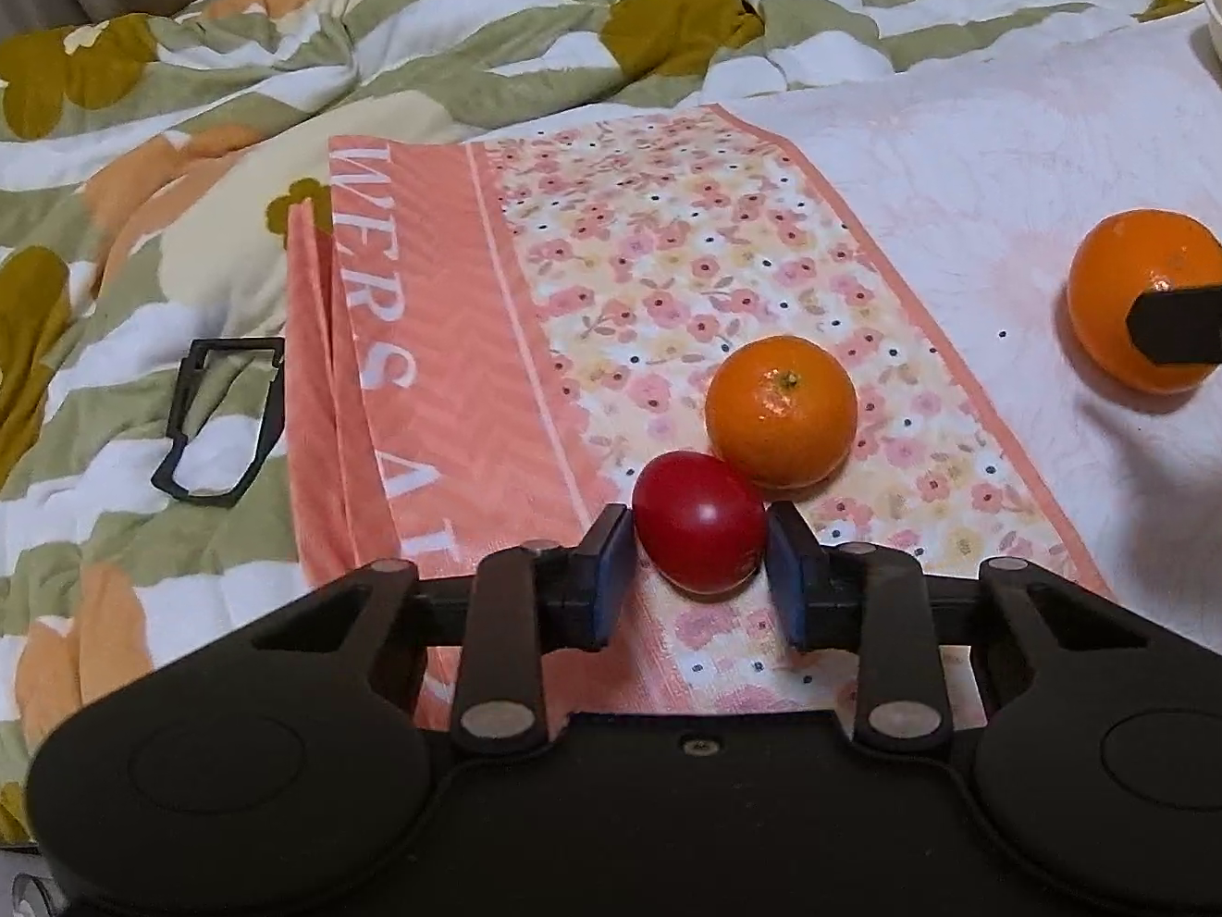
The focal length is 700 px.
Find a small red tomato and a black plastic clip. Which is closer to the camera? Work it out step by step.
Small red tomato: pixel (699, 535), depth ~ 14.2 cm
Black plastic clip: pixel (221, 419), depth ~ 42.2 cm
Compare the depths: 14.2 < 42.2
Answer: small red tomato
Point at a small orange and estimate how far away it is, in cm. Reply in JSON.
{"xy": [781, 412], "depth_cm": 15.7}
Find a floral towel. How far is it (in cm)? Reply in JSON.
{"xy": [665, 239], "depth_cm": 22.2}
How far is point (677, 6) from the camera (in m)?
0.60
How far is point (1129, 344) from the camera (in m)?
0.17
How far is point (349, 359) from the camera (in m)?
0.19
